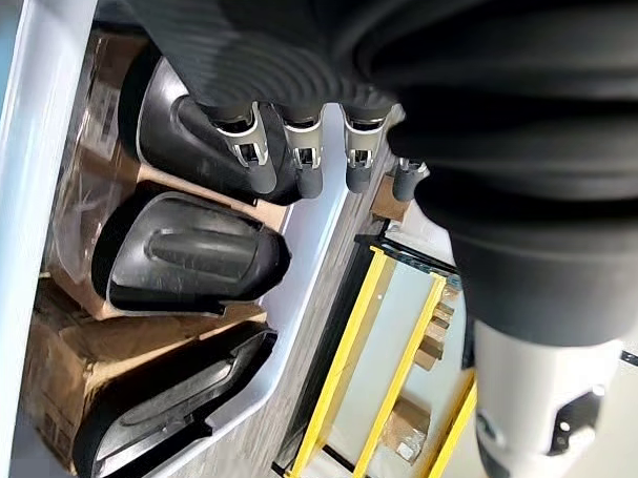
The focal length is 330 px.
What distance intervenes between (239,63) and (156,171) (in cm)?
26.4

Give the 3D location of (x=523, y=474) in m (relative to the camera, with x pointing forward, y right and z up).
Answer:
(0.065, 0.043, -0.049)

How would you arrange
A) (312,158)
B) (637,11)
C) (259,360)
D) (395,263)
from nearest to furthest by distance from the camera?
1. (637,11)
2. (312,158)
3. (259,360)
4. (395,263)

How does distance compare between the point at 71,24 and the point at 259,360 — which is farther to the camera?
the point at 259,360

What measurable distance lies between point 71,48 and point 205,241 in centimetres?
23.9

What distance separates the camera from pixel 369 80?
2.65 inches

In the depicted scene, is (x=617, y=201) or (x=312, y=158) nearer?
(x=617, y=201)

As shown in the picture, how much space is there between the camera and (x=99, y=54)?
1.081ft

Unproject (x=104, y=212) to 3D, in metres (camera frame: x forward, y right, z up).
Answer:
(0.320, -0.202, 0.024)

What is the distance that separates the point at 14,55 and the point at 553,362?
0.836 ft

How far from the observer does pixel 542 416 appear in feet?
0.20

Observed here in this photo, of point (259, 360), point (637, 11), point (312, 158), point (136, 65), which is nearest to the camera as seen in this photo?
point (637, 11)

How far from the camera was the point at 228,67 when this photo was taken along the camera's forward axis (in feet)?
0.28

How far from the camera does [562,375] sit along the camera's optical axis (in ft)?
0.18

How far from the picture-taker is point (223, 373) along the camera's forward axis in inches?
17.30

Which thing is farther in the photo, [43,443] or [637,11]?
[43,443]

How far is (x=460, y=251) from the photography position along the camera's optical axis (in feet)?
0.21

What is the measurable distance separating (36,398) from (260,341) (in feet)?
0.85

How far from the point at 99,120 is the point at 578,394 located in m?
0.40

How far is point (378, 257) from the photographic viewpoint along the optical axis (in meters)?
1.41

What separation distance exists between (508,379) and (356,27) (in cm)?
7.0

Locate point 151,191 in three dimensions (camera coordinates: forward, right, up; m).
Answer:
(0.313, -0.154, 0.043)

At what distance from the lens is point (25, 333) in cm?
20.7
